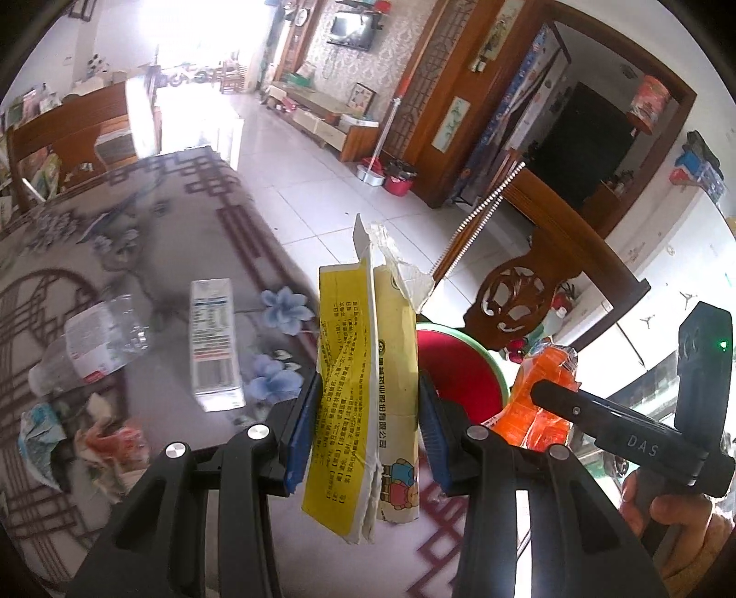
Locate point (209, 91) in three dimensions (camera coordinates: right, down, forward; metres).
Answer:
(-2.513, -3.475, 2.940)

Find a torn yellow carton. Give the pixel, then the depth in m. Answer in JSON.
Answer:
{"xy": [362, 396], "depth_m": 0.095}

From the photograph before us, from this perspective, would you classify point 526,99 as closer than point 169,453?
No

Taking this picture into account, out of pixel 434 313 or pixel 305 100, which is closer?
pixel 434 313

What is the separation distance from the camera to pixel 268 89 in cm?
271.4

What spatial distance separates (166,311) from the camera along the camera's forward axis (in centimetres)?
25.4

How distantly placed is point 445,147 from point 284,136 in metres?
1.577

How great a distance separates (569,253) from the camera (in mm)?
459

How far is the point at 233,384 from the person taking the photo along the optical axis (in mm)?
192

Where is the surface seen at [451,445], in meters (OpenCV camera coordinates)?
(0.024, 0.039, 0.073)

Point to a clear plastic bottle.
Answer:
[92, 345]

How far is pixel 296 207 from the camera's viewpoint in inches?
65.53

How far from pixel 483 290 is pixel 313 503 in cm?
60.5

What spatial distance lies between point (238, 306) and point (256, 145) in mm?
2490

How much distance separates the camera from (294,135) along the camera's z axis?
242.5cm

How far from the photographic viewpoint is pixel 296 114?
243.1cm

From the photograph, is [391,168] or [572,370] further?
[391,168]

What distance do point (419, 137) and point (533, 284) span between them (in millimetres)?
1982

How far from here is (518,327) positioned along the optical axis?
0.581 meters

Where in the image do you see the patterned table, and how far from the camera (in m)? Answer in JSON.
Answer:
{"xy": [160, 238], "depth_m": 0.304}

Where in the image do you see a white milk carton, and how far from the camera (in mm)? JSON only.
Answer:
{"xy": [213, 349], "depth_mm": 200}
